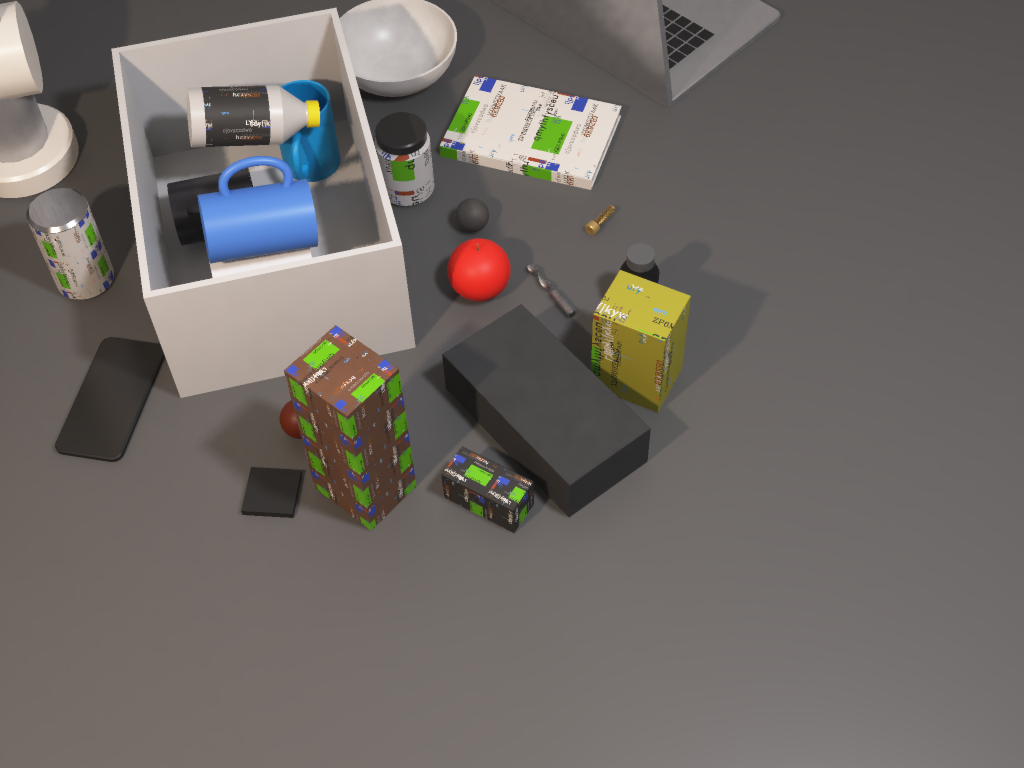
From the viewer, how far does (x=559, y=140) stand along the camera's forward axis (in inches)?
67.37

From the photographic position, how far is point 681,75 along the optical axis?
1781 millimetres

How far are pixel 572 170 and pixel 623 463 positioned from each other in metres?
0.427

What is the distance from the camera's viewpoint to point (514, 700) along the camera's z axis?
1.308 metres

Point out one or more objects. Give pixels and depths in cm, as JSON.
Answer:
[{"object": "bowl", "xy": [398, 45], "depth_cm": 183.5}, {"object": "jar", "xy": [405, 158], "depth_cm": 160.9}]

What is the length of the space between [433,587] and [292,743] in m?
0.201

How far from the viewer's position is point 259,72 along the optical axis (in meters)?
1.669

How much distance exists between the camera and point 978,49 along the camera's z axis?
1.814m

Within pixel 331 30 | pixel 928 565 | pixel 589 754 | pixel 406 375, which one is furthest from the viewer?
pixel 331 30

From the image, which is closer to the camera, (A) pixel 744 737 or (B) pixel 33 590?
(A) pixel 744 737

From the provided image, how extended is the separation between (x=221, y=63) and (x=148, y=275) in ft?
1.191

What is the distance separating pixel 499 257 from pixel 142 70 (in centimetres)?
47.6

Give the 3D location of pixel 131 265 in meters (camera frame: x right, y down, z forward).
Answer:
(-0.442, -0.138, 1.633)

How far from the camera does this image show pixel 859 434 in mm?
1472

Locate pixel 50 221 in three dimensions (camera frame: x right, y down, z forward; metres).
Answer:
(-0.496, -0.175, 1.511)

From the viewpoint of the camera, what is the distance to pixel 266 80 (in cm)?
168.1

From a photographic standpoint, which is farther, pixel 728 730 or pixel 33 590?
pixel 33 590

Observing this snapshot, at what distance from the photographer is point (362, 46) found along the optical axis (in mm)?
1822
